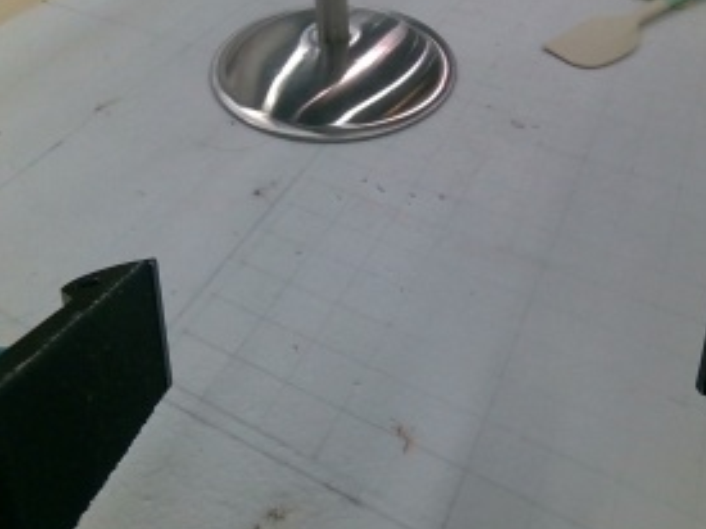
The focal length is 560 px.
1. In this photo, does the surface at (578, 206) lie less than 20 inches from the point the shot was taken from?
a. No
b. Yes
b
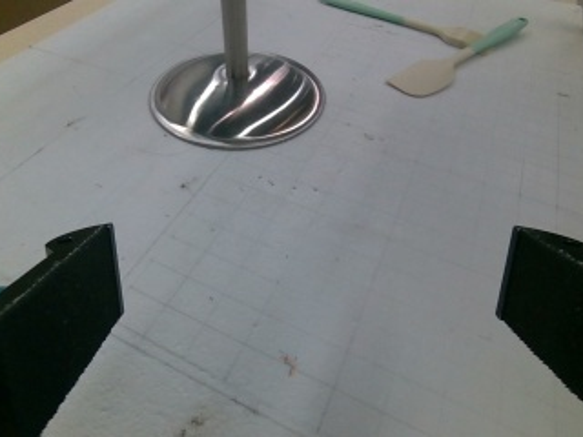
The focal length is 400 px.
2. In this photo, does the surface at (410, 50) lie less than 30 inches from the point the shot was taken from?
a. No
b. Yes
b
